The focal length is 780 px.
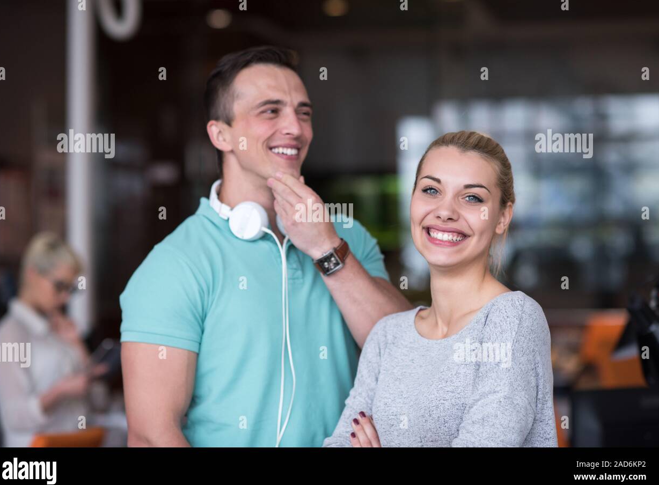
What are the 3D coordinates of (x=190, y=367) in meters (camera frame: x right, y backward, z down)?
(-0.25, -1.40, 0.23)

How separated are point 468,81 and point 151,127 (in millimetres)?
2785

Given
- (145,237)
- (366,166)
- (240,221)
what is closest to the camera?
(240,221)

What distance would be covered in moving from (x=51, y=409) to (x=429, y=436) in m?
2.14

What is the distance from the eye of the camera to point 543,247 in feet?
22.3

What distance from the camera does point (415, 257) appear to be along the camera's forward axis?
2.15 m

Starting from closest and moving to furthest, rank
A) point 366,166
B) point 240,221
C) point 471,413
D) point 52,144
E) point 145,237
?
point 471,413, point 240,221, point 145,237, point 52,144, point 366,166

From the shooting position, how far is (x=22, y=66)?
19.1ft

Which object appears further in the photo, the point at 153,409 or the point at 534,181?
the point at 534,181

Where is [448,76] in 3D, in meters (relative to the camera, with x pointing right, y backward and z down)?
(1.05, -6.83, -1.46)

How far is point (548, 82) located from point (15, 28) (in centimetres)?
444

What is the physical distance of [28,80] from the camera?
586 cm

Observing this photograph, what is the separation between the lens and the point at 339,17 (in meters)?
7.22

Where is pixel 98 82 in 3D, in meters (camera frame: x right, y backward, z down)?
(-1.92, -6.42, -1.32)

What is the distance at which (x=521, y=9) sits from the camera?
6833 millimetres

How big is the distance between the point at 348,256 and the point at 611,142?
595cm

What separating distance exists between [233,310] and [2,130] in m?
5.01

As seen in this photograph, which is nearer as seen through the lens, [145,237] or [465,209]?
[465,209]

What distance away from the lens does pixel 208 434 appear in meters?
1.44

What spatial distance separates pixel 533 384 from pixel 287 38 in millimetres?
6192

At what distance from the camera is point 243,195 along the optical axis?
5.02 feet

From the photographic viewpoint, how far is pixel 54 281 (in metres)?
3.36

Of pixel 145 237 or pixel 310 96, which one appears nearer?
pixel 310 96
